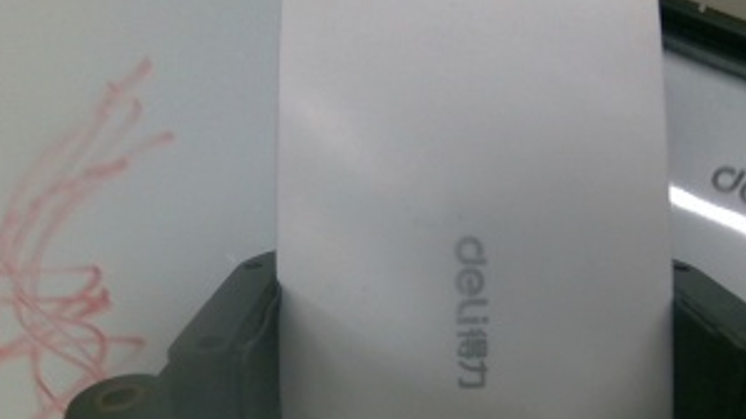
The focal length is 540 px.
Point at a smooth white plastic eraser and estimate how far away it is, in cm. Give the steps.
Position in the image: (475, 273)
Edges: (278, 254), (667, 254)
Apparent size = 667 - 278 = 389 px
Real size ~ 6.0 cm
Distance from the camera = focal length * real size / apparent size = 540 * 6.0 / 389 = 8.3 cm
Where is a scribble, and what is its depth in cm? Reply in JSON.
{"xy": [46, 298], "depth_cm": 17.2}
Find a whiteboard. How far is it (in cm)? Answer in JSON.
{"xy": [78, 68], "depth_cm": 17.4}
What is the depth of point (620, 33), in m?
0.084
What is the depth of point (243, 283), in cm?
8.6
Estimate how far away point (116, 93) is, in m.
0.169
